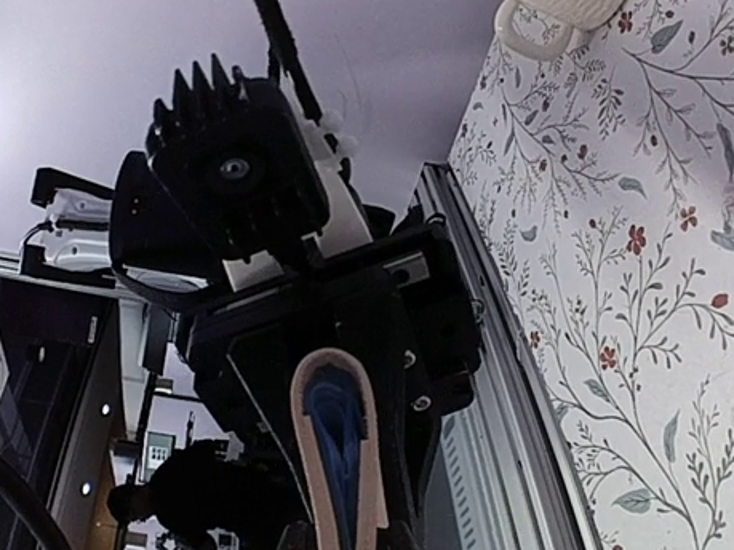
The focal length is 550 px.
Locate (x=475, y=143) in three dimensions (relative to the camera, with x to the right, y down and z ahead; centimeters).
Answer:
(12.1, -14.6, 58.6)

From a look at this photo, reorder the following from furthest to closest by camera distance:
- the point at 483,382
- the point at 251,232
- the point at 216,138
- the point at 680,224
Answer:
the point at 483,382 → the point at 680,224 → the point at 251,232 → the point at 216,138

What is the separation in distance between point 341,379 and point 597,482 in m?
0.280

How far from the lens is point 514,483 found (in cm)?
40.2

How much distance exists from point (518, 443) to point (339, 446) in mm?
354

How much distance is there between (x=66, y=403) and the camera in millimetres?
4895

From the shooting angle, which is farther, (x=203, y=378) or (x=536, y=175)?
(x=536, y=175)

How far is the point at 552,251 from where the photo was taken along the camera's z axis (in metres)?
0.411

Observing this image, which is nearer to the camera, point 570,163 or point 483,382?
point 570,163

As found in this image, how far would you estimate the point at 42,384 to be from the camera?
15.718 feet

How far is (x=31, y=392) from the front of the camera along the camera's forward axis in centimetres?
463.3

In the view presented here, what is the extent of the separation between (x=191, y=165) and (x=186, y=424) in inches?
154.72

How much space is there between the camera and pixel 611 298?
0.334 metres

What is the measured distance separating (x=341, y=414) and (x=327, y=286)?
0.079 meters

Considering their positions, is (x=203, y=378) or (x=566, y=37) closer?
(x=203, y=378)

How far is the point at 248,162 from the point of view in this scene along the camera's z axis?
4.98 inches

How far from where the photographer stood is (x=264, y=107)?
0.116 metres

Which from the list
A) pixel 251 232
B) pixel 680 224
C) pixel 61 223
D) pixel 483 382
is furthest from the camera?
pixel 483 382

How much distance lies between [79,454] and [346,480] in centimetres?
569.0

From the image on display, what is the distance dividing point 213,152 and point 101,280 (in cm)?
43.4

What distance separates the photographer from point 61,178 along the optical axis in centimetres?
38.9

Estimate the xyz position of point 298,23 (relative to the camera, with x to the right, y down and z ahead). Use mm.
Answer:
(-80, -301, 601)

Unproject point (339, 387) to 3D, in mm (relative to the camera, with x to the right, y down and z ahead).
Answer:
(-5, 21, 101)
